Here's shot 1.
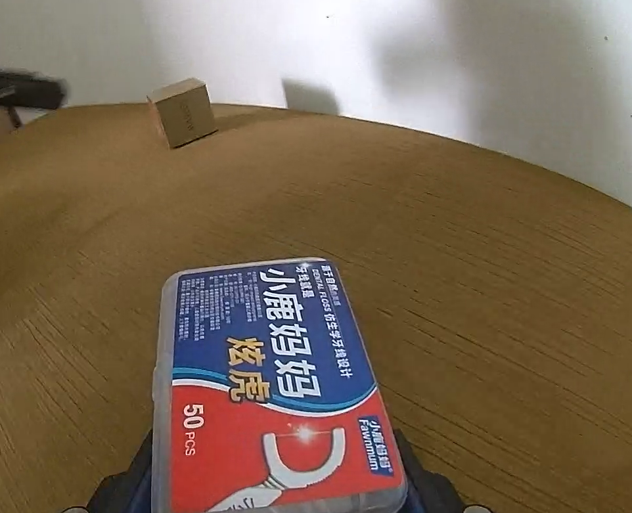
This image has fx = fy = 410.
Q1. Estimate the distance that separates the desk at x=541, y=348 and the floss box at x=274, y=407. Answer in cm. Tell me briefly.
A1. Close to 11.7 centimeters.

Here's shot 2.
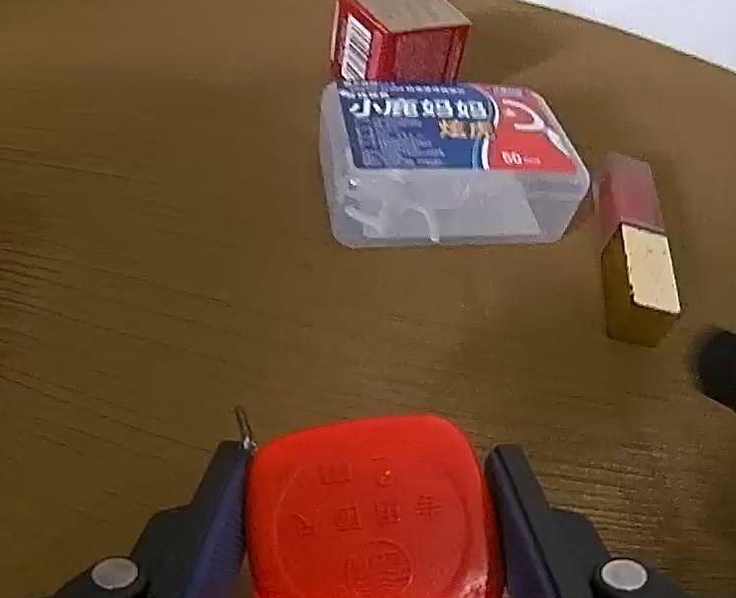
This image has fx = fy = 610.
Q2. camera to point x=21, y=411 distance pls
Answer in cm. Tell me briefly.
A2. It's roughly 15.7 centimeters from the lens.

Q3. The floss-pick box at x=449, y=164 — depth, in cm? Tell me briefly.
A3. I'd say 20.9 centimeters.

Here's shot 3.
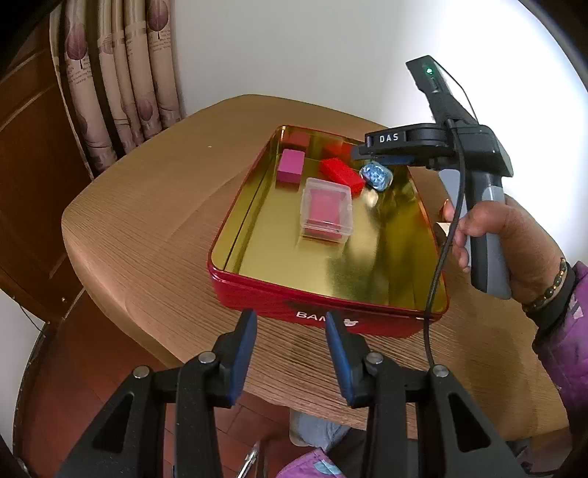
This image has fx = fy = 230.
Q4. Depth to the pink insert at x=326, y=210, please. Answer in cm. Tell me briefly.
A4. That's 22.5 centimeters.

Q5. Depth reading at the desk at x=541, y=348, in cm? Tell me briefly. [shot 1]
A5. I'd estimate 14.6 centimeters.

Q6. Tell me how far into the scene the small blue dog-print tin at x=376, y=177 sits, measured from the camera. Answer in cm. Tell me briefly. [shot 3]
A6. That's 27.3 centimeters.

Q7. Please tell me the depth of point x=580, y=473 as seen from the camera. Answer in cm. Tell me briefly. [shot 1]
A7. The camera is 10.5 centimeters from point x=580, y=473.

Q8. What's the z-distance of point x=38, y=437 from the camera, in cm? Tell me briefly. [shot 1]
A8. Roughly 13.2 centimeters from the viewpoint.

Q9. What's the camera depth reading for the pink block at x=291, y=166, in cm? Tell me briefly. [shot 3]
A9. I'd say 26.4 centimeters.

